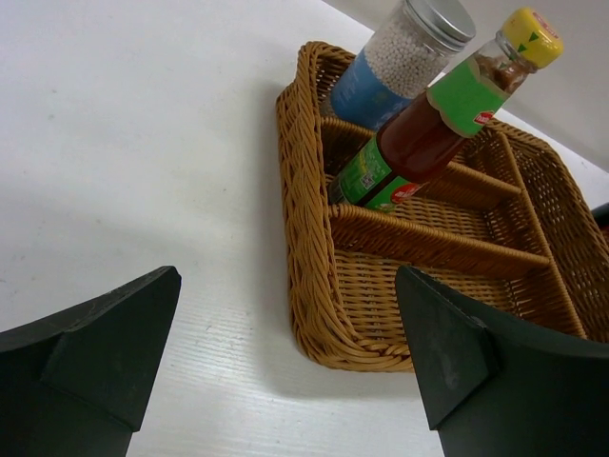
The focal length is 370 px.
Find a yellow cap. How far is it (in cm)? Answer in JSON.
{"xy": [531, 35], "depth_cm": 18.6}
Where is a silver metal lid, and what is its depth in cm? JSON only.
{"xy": [444, 19], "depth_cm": 24.6}
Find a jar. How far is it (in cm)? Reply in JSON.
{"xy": [423, 32], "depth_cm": 25.2}
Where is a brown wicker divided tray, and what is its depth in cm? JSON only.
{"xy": [470, 228], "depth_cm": 41.3}
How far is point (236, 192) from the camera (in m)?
0.30
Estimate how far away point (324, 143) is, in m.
0.32
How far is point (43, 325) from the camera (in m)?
0.09
